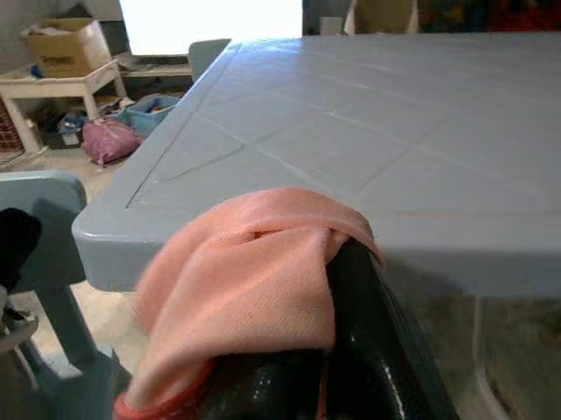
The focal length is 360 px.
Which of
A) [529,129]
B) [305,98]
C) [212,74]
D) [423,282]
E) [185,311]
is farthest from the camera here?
[212,74]

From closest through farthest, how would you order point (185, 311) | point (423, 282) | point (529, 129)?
point (185, 311) < point (423, 282) < point (529, 129)

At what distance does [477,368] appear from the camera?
76.9 centimetres

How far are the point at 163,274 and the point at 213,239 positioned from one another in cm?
2.0

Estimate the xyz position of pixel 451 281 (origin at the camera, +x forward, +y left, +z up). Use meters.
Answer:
(0.191, -0.092, -0.041)

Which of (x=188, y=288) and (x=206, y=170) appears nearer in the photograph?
(x=188, y=288)

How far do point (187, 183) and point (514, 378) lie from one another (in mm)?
1030

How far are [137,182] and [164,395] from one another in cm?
21.2

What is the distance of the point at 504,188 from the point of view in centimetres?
23.8

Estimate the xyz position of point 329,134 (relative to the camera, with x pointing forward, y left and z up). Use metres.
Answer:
(0.316, -0.042, 0.065)

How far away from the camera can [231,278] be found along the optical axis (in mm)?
63

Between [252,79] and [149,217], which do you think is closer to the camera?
[149,217]

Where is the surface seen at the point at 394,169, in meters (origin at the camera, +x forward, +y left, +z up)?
(0.260, -0.083, 0.028)

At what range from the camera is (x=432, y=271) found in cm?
19.0

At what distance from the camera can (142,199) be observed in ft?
0.755

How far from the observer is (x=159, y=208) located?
221 mm

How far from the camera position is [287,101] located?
1.308ft

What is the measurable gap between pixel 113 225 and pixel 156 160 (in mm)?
84

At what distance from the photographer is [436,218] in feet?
0.688

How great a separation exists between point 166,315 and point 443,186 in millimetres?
222

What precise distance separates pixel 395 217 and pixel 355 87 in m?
0.274

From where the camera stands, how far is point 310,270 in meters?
0.061

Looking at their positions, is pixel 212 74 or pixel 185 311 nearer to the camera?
pixel 185 311
